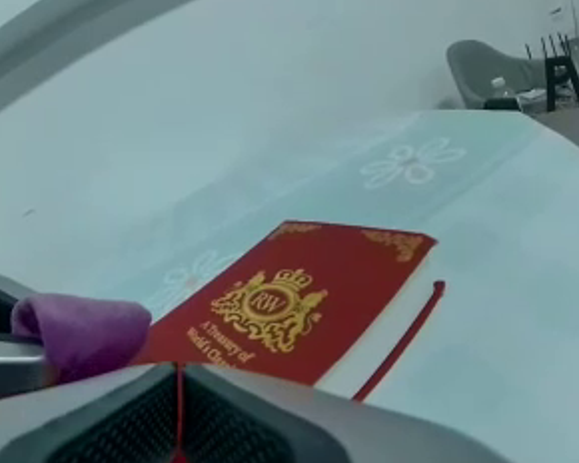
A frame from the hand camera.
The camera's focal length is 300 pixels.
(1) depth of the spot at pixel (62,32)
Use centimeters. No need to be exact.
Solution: Estimated at 63 centimeters.
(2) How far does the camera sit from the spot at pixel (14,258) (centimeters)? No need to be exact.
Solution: Maybe 73 centimeters.
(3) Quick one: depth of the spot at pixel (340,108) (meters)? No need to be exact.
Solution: The camera is 1.09 meters from the spot at pixel (340,108).
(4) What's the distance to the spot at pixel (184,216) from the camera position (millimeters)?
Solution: The spot at pixel (184,216) sits about 743 millimeters away.
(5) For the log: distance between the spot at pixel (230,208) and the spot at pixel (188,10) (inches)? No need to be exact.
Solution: The distance is about 27 inches.
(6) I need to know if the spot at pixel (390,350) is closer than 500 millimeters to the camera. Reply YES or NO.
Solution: YES
